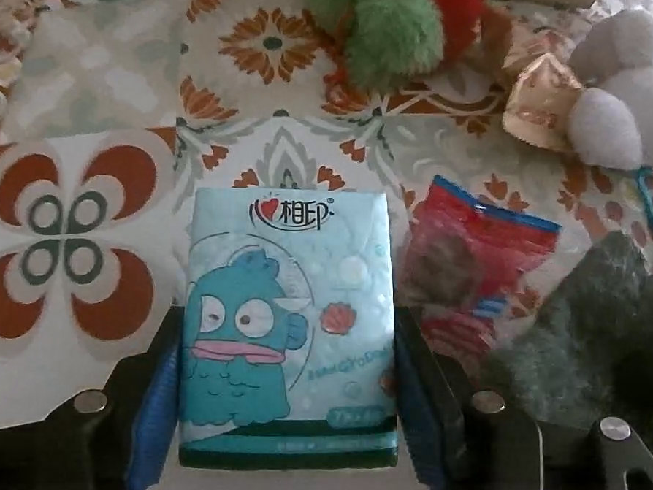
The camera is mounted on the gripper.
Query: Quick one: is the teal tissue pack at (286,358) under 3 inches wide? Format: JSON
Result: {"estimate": true}
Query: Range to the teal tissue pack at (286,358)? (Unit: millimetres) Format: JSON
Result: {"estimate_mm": 98}
